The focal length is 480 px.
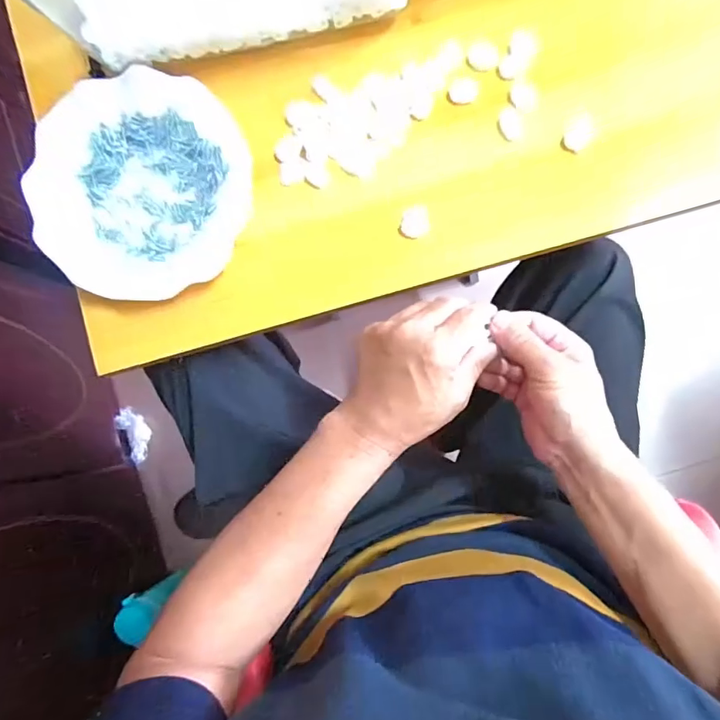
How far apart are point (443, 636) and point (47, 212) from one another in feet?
1.473

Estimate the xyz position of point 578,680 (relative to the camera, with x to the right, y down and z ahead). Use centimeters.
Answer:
(11.9, 17.4, 23.7)

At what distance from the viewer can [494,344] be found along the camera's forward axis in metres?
0.359

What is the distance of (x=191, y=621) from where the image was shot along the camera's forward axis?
0.321 metres

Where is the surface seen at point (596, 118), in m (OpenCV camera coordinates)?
(0.190, -0.190, 0.397)

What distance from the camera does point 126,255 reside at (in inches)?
16.64

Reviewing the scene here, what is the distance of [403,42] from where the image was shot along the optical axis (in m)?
0.427

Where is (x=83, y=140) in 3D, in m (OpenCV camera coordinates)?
(-0.229, -0.179, 0.436)

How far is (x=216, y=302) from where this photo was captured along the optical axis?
412 millimetres

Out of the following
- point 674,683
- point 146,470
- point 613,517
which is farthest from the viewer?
point 146,470

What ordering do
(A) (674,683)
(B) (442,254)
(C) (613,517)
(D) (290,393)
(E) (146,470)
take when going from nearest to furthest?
(A) (674,683)
(C) (613,517)
(B) (442,254)
(D) (290,393)
(E) (146,470)

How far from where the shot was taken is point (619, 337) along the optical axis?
0.461 meters

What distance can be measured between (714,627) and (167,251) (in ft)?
1.614

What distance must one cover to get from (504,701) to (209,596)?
0.205 m

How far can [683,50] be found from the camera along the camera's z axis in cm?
37.3

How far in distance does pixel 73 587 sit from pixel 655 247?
3.986 ft

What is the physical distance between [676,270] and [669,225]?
0.090 meters

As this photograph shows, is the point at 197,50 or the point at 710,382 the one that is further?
the point at 710,382

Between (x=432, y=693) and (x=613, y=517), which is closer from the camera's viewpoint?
(x=432, y=693)

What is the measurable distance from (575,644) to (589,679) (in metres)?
0.028

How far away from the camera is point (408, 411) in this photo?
1.061 feet

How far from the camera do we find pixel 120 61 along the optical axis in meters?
0.425

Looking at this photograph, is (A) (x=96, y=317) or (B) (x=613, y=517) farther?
(A) (x=96, y=317)
